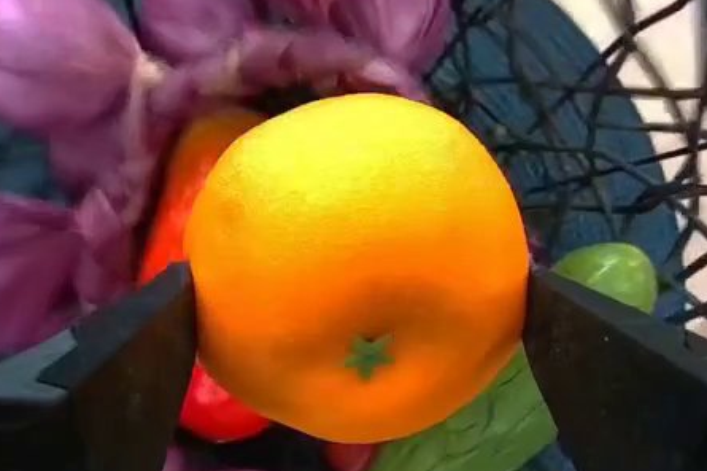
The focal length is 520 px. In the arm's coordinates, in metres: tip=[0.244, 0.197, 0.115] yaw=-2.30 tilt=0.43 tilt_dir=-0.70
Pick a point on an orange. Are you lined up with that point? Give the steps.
Orange: pixel (356, 245)
Where the gripper would land: (370, 289)
Gap right in the image ≈ -0.004 m
Gap up in the image ≈ 0.009 m
Image right, in the arm's axes = (cos(yaw), sin(yaw)) = (cos(-2.30), sin(-2.30)) = (-0.666, -0.746)
Image up, in the arm's axes = (-sin(yaw), cos(yaw)) = (0.746, -0.666)
Move = gap right × image right + gap up × image up = -0.004 × (-0.666, -0.746) + 0.009 × (0.746, -0.666) = (0.009, -0.003) m
New position = tip + move = (0.244, 0.197) + (0.009, -0.003) = (0.253, 0.194) m
Length of the move = √(0.009² + (-0.003)²) = 0.009 m
Lined up (within 0.02 m)? 0.009 < 0.02, so yes
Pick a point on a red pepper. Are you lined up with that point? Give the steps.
Red pepper: pixel (218, 419)
Where the gripper would land: (370, 289)
Gap right in the image ≈ -0.044 m
Gap up in the image ≈ -0.044 m
Image right, in the arm's axes = (cos(yaw), sin(yaw)) = (cos(-2.30), sin(-2.30)) = (-0.666, -0.746)
Image up, in the arm's axes = (-sin(yaw), cos(yaw)) = (0.746, -0.666)
Move = gap right × image right + gap up × image up = -0.044 × (-0.666, -0.746) + (-0.044) × (0.746, -0.666) = (-0.004, 0.062) m
New position = tip + move = (0.244, 0.197) + (-0.004, 0.062) = (0.240, 0.259) m
Length of the move = √((-0.004)² + 0.062²) = 0.062 m
Lined up (within 0.02 m)? 0.062 ≥ 0.02, so no
